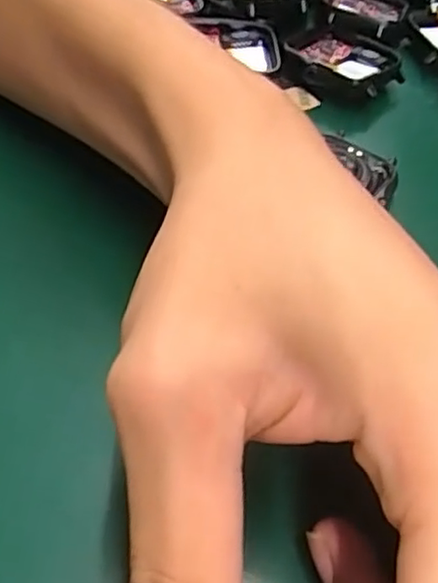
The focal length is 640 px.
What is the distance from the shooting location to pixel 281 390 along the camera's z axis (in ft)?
0.380

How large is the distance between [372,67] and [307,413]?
200mm

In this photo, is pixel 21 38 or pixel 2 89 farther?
pixel 2 89

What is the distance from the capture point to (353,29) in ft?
0.945

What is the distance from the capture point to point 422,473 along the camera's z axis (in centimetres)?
9.5

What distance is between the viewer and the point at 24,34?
0.202 meters

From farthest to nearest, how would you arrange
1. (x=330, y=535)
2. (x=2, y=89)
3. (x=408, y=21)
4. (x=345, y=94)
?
(x=408, y=21) → (x=345, y=94) → (x=2, y=89) → (x=330, y=535)

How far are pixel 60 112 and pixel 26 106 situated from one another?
2.5 cm

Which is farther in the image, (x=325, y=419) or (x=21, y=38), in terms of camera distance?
(x=21, y=38)

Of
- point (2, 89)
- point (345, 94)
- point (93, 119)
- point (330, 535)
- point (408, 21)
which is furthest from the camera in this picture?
point (408, 21)

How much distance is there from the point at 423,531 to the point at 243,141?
0.091 meters

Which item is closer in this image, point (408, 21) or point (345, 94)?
point (345, 94)

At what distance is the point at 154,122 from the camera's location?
16.4 centimetres

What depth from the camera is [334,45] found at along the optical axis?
0.285 meters

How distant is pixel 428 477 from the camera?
0.095 m

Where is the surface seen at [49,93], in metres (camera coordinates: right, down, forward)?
(-0.052, -0.060, 0.209)

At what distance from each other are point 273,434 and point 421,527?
0.034m

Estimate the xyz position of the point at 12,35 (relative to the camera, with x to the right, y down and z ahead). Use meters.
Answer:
(-0.062, -0.076, 0.207)

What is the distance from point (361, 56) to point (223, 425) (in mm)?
216

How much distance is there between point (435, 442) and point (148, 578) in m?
0.052

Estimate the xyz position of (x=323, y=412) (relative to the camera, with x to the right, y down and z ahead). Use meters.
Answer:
(0.019, 0.022, 0.113)

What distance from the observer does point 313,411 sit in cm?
11.4

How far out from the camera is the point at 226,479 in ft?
0.360
